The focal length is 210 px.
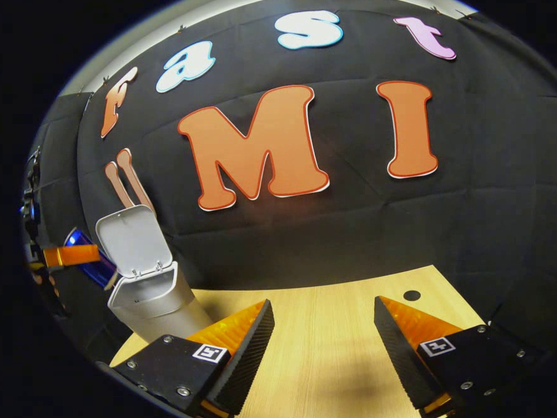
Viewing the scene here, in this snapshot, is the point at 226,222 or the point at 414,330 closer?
the point at 414,330

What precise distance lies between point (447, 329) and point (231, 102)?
583 millimetres

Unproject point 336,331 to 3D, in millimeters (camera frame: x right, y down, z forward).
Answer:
(139, 372, 436)

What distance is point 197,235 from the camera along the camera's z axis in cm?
60.8

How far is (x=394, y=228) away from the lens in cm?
50.6

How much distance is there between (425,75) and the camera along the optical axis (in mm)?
317

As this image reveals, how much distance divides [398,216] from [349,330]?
383 mm

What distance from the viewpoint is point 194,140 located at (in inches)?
19.64

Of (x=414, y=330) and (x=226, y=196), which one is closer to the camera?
(x=414, y=330)

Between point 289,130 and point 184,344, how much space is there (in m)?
0.483

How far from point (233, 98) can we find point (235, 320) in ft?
1.720

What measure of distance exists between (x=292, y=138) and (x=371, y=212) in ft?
0.978

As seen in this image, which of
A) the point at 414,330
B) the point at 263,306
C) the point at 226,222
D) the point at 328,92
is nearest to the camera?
the point at 414,330

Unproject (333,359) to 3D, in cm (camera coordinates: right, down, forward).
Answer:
(11.0, 40.6, 34.4)

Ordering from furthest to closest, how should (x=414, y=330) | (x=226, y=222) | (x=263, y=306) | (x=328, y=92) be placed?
(x=226, y=222)
(x=328, y=92)
(x=263, y=306)
(x=414, y=330)

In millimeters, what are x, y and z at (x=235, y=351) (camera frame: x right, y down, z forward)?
(-26, 80, 77)

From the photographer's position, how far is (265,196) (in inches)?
20.95

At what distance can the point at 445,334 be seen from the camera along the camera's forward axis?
58 millimetres

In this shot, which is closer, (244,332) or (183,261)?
(244,332)

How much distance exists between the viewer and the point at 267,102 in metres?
0.434

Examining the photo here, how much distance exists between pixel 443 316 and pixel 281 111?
28.94 inches

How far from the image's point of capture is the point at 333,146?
0.454m

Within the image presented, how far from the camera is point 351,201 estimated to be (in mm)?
499
